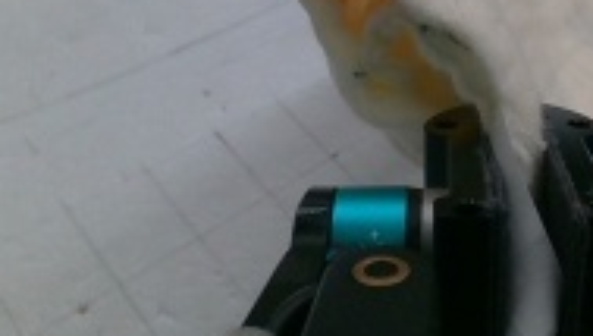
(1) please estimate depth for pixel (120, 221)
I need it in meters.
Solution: It's 0.170 m away.
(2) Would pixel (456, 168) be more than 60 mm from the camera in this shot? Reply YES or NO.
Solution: YES.
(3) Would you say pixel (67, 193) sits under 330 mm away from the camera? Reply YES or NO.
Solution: YES.
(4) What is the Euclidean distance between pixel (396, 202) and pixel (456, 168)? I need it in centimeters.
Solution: Straight line: 1.0 cm.
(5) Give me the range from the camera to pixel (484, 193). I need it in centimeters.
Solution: Pixel (484, 193) sits about 8.1 cm away.
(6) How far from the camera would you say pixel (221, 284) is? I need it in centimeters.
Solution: 16.0 cm from the camera.
